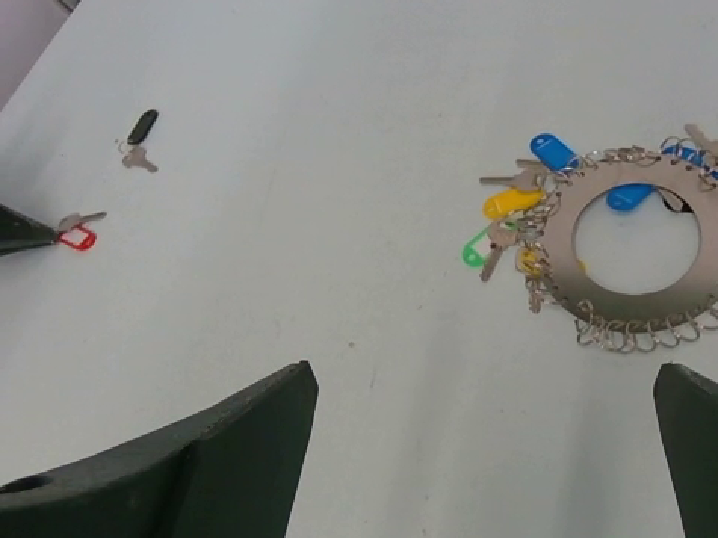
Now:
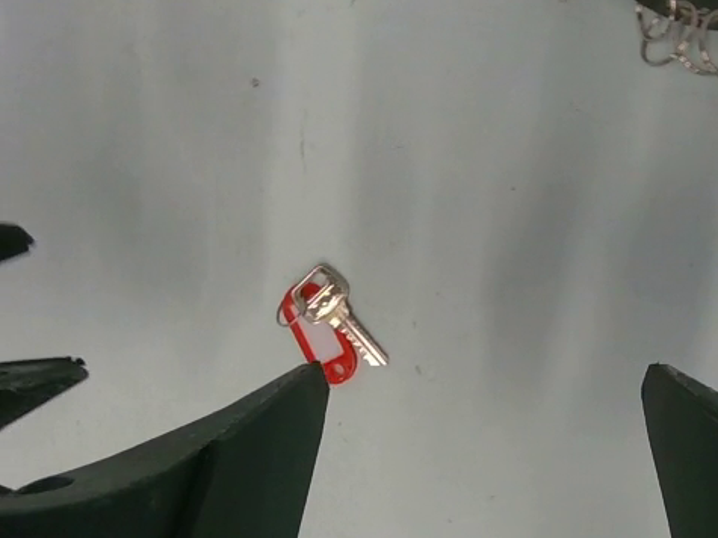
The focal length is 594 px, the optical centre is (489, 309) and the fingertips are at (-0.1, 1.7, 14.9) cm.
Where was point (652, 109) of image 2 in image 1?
[582, 368]
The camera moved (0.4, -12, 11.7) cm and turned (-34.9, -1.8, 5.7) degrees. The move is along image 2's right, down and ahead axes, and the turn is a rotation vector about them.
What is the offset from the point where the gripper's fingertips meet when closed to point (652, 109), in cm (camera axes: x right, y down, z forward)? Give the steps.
Match in image 1: (582, 368)
Lens distortion: small
With the camera's turn undone = (582, 368) rotated by (34.9, 1.8, -5.7) degrees = (603, -37)
Parallax in y = -37 - 109 = -146 px
Pixels from centre = -37 - 309 = -346 px
Depth = (focal length · move down - pixels from centre · move ahead) / parallax = (594 · (-12) - (-346) · 11.7) / (-146) = (-7128 - (-4048.2)) / (-146) = -3079.8 / (-146) = 21.1 cm
Right of the camera = (x - centre x) · depth / focal length = (652 - 489) · 21.1 / 594 = 5.8 cm
Down from the camera = (y - centre y) · depth / focal length = (109 - 309) · 21.1 / 594 = -7.1 cm
Offset = (right, down, depth) - fingertips = (5.8, -7.1, 21.1) - (-0.1, 1.7, 14.9) = (5.9, -8.8, 6.2) cm
Between the fingers? no
